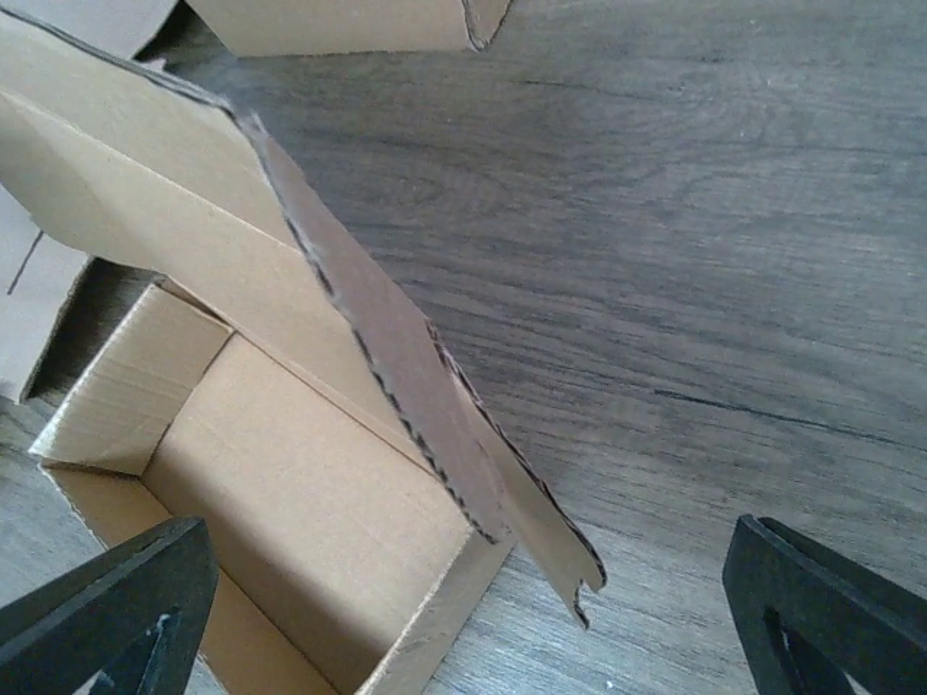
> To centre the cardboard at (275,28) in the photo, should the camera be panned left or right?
left
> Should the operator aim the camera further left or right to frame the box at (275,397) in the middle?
left
